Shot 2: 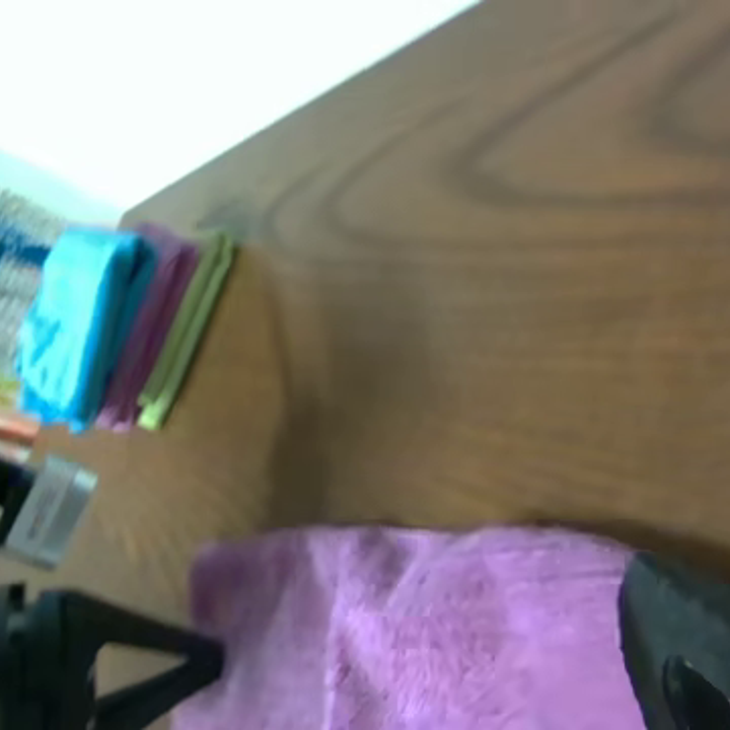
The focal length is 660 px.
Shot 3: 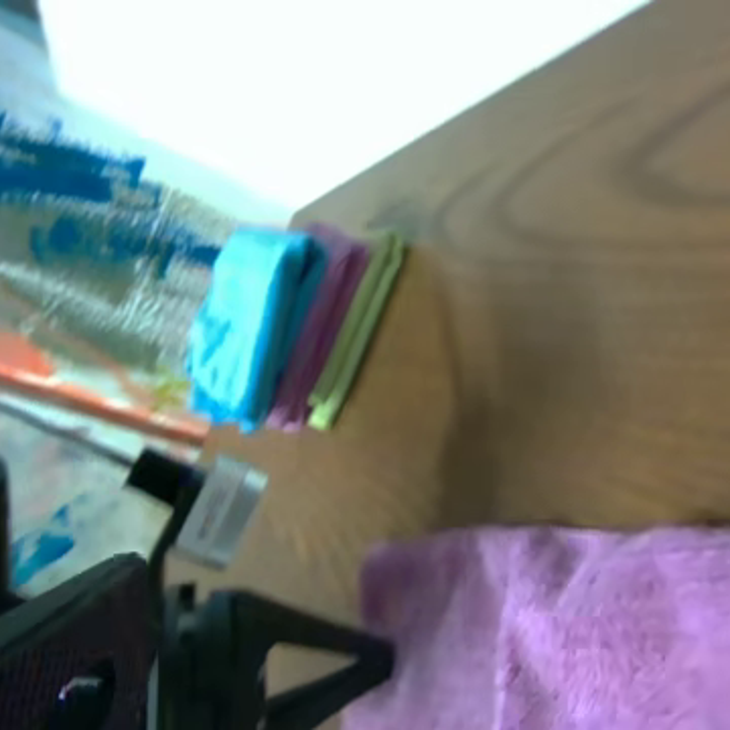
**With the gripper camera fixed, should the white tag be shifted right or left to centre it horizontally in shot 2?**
right

